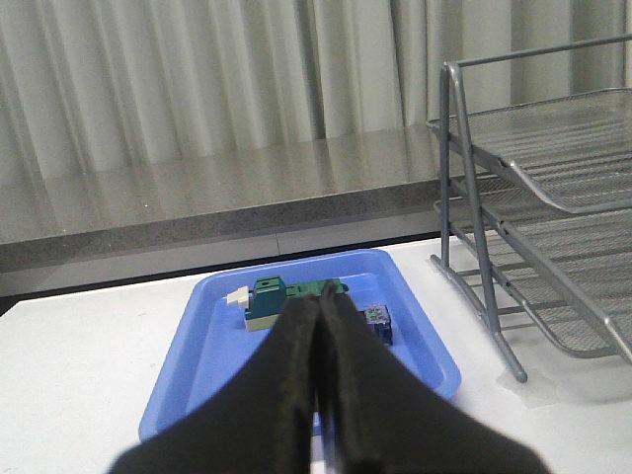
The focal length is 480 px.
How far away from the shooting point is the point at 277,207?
2.402 ft

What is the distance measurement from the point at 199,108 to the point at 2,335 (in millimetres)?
805

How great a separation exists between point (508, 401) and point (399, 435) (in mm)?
380

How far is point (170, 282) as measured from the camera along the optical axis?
0.742 meters

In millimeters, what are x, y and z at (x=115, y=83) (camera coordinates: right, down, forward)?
(-524, -342, 1268)

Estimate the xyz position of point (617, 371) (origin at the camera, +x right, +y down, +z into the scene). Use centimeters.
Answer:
(25.0, 13.1, 40.6)

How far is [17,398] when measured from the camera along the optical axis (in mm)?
510

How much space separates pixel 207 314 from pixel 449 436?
56.5 centimetres

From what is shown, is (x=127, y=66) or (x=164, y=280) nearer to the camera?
(x=164, y=280)

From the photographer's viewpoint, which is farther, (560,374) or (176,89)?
(176,89)

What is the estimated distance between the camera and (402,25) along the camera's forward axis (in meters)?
1.278

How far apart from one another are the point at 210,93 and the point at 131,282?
0.699 metres

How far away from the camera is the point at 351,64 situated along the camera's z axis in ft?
4.281

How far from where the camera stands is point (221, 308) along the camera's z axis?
0.621 meters

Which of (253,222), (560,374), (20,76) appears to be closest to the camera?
(560,374)

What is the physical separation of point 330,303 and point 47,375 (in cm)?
54.9

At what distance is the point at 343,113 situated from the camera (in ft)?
4.434

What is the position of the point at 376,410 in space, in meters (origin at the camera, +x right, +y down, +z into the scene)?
(0.009, 0.028, 0.070)

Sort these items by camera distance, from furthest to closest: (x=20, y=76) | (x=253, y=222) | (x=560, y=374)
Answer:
1. (x=20, y=76)
2. (x=253, y=222)
3. (x=560, y=374)

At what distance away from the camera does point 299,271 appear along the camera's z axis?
0.660m

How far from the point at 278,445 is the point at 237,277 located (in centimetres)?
60.4

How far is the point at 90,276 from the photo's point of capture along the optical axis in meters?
0.764

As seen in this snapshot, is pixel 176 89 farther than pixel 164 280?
Yes
